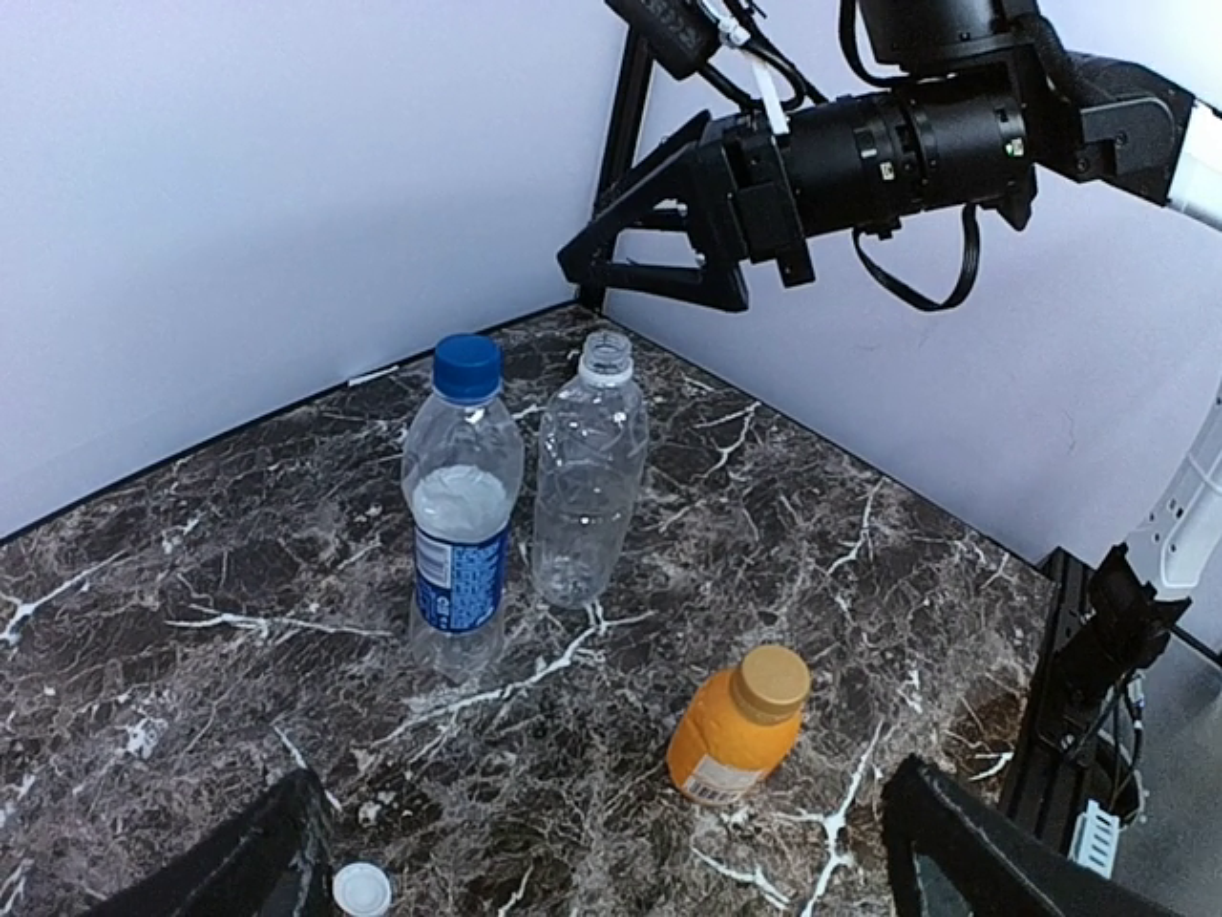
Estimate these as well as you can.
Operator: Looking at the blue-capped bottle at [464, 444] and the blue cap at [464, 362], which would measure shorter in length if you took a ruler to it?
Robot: the blue cap
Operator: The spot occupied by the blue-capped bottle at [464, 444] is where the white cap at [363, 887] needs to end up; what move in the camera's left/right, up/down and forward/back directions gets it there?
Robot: right 63 millimetres, up 234 millimetres and forward 14 millimetres
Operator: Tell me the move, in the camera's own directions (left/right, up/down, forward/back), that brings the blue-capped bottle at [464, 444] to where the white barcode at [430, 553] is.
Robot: left 25 millimetres, down 55 millimetres and forward 33 millimetres
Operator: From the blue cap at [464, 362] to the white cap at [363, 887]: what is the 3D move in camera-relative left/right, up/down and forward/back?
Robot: left 66 millimetres, down 270 millimetres and forward 3 millimetres
